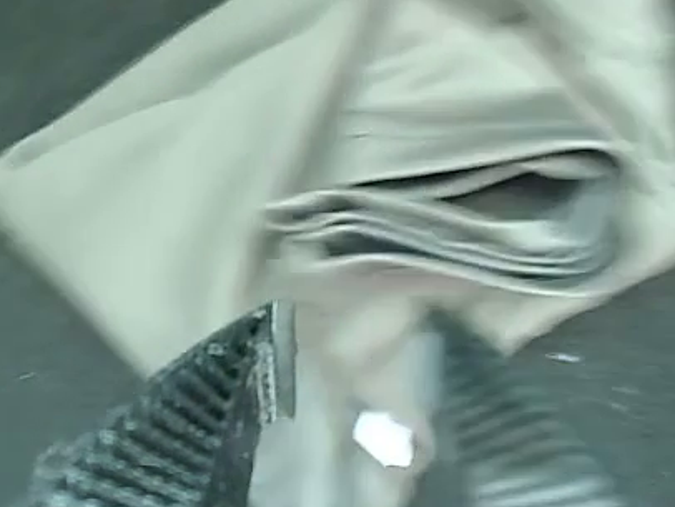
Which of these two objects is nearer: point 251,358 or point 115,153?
point 251,358

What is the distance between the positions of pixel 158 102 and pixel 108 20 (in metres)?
0.023

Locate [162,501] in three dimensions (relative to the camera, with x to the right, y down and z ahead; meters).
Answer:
(-0.020, 0.028, 0.087)

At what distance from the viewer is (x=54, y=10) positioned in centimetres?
18.7

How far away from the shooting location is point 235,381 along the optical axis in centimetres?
11.1

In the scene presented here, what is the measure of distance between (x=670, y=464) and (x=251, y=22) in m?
0.189

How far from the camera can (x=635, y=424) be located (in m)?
0.240

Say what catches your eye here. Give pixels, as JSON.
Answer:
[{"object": "grey shirt", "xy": [389, 148]}]

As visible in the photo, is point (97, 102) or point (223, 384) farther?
point (97, 102)

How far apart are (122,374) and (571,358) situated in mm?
137

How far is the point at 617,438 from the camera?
242mm

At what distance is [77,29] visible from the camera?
18.8cm

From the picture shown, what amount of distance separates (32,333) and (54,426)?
0.033 m

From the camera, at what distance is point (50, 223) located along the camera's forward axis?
8.19 inches

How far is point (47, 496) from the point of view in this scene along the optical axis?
0.086 metres

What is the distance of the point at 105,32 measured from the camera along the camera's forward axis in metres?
0.188

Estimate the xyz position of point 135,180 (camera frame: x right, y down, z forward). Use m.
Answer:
(-0.052, -0.019, 0.196)

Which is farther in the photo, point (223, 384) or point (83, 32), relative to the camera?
point (83, 32)
